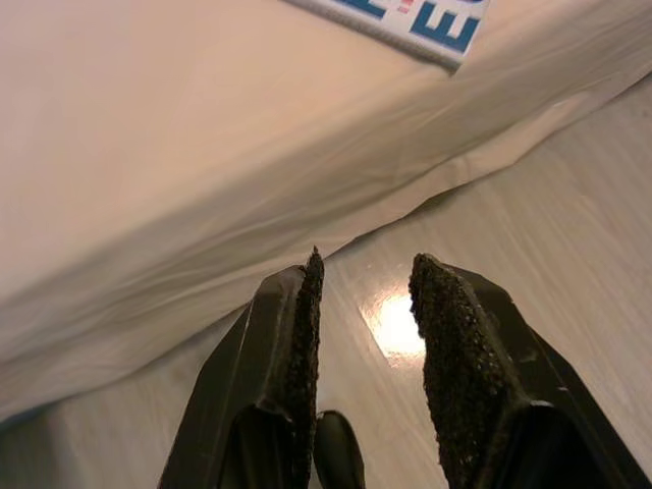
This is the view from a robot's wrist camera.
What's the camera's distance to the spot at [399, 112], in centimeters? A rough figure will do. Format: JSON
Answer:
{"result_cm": 31}
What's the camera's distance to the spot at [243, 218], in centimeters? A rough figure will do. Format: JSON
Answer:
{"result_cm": 32}
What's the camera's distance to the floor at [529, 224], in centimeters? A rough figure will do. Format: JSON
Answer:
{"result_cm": 72}
